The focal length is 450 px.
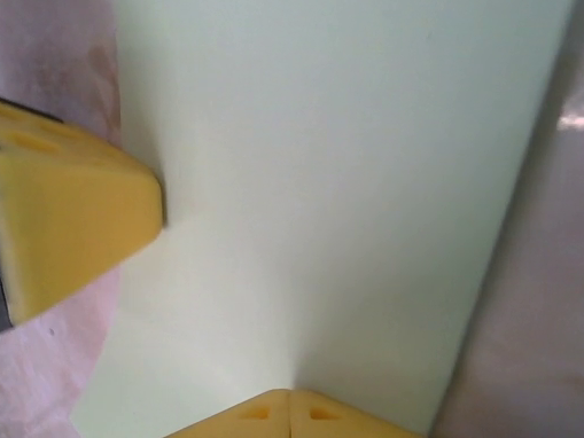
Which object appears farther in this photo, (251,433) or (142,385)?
(142,385)

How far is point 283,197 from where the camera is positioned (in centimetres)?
8.5

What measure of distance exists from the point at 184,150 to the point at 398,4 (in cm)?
5.6

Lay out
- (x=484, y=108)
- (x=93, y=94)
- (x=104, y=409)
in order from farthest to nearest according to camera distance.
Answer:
(x=104, y=409) > (x=93, y=94) > (x=484, y=108)

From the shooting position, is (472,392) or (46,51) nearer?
(472,392)

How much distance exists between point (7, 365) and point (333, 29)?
0.257 meters

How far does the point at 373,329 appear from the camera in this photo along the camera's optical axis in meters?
0.077

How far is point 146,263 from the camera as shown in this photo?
4.82 inches

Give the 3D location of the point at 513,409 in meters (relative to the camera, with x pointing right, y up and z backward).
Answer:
(0.032, -0.027, -0.063)

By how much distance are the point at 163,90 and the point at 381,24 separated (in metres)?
0.056

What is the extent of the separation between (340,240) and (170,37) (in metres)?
0.059

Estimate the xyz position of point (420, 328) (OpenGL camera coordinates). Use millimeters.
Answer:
(20, -17, -71)

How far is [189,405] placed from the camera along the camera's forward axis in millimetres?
120

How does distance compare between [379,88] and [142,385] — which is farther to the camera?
[142,385]

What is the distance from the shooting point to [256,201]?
9.0cm

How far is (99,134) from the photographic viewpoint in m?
0.126

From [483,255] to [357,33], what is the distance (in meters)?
0.038

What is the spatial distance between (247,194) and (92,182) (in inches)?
1.21

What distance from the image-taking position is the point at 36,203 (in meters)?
0.079

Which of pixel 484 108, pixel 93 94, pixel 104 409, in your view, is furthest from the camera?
pixel 104 409

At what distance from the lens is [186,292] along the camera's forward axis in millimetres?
112

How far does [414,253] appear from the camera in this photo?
0.069 meters

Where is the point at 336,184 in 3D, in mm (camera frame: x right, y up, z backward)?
(8, 6, -77)
